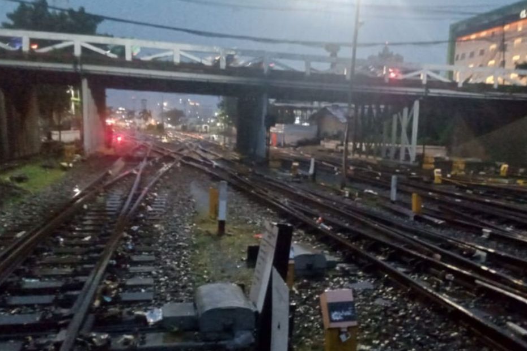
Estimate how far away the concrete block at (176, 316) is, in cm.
502.7
